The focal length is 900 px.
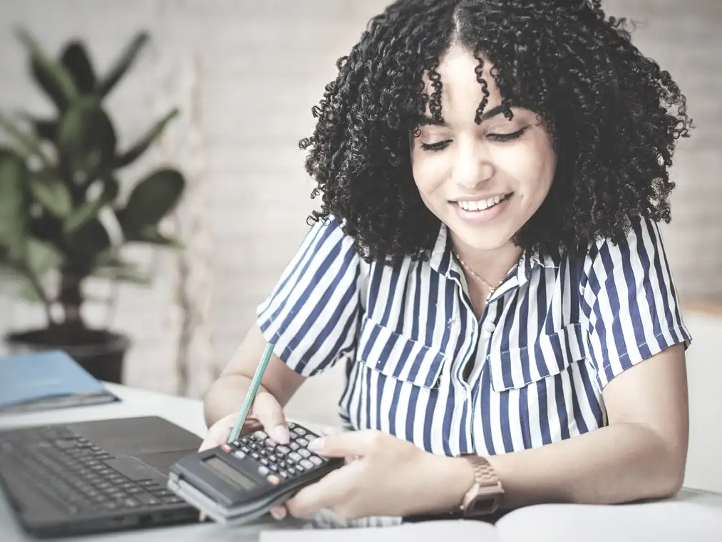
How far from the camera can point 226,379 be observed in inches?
41.0

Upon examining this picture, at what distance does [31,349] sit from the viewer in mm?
1726

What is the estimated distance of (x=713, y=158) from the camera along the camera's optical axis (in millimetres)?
2878

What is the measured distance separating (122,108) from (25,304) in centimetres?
51

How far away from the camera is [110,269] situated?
6.47ft

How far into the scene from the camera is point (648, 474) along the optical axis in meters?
0.80

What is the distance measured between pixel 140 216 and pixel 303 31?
2.61 feet

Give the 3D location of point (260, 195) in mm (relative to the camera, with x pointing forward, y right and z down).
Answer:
(2292, -253, -190)

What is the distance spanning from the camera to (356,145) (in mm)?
987

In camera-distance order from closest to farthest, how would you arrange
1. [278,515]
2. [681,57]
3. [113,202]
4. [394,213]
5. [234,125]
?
[278,515], [394,213], [113,202], [234,125], [681,57]

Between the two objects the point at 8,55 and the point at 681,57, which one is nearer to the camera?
the point at 8,55

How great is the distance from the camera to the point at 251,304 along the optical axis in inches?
91.5

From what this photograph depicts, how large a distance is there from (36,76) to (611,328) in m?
1.31

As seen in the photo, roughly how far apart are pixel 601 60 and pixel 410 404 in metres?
0.43

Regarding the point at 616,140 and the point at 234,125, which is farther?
the point at 234,125

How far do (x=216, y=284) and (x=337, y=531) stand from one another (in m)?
1.63

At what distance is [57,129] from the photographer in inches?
69.9

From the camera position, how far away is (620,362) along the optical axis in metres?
0.89

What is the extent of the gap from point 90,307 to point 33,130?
520 millimetres

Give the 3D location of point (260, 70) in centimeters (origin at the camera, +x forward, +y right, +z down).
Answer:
(229, -25, -50)

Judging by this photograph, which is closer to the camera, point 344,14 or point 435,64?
point 435,64

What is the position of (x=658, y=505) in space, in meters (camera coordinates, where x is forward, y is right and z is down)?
(0.79, 0.26, 0.21)

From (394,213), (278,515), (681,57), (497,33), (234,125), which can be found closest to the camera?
(278,515)
